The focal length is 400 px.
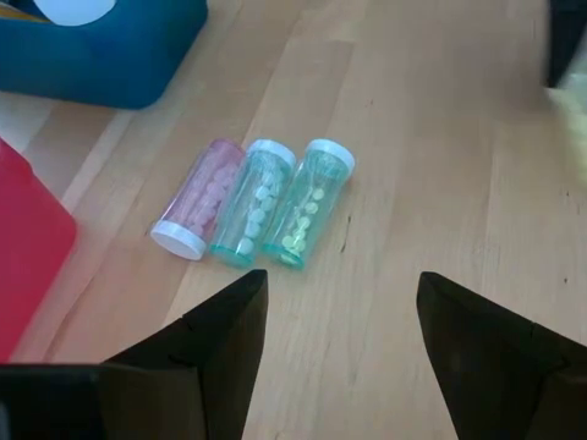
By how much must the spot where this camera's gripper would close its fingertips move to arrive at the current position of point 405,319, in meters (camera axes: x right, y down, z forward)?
(0.037, 0.026, 0.071)

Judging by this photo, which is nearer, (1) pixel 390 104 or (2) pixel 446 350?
(2) pixel 446 350

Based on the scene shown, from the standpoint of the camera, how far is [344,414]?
16.5cm

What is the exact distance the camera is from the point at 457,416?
0.268 feet

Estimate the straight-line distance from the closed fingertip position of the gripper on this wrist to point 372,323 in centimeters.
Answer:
8.1

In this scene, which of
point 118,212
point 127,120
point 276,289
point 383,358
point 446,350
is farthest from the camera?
point 127,120

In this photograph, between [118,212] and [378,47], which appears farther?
[378,47]

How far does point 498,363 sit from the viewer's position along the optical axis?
0.218 ft

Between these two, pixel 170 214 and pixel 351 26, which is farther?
pixel 351 26

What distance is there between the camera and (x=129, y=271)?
211mm

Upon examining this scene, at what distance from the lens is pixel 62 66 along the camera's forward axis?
0.24 metres

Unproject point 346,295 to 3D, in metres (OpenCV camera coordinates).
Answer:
(0.026, 0.036, 0.189)

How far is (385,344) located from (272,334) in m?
0.05

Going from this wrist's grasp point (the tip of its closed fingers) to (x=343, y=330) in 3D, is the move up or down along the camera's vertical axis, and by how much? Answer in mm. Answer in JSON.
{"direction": "down", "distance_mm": 31}

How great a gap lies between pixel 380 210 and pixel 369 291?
45mm

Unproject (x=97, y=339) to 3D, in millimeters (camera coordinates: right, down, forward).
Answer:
(-96, 58, 196)

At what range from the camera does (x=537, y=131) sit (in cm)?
21.9

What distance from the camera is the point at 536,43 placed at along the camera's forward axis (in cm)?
25.2

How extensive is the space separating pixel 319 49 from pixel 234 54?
6.1 cm

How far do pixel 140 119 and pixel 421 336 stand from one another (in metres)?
0.22

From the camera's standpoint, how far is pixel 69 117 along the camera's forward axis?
0.28m

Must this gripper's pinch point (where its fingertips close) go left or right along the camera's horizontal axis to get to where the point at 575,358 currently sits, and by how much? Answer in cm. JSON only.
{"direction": "right", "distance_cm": 3.0}

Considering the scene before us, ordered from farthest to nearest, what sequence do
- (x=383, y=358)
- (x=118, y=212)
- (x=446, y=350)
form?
(x=118, y=212) → (x=383, y=358) → (x=446, y=350)

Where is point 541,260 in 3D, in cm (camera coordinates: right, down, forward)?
(11.8, 2.0, 18.4)

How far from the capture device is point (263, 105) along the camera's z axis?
0.26 metres

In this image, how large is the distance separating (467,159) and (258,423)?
0.562 ft

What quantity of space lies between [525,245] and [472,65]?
0.417 feet
